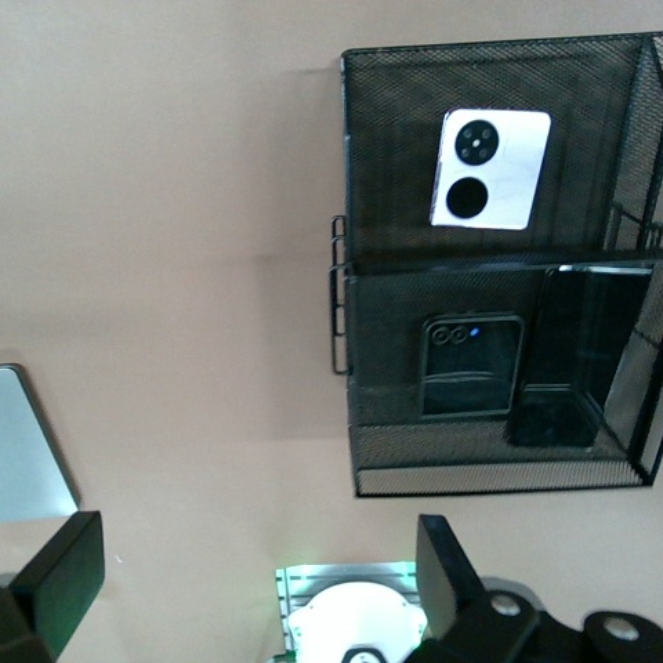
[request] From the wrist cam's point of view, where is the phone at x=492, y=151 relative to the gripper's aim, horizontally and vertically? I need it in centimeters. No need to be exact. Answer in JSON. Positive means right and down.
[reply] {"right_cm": 15, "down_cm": -16}
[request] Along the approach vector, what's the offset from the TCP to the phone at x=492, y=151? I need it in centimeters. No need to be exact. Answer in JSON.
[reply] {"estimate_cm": 24}
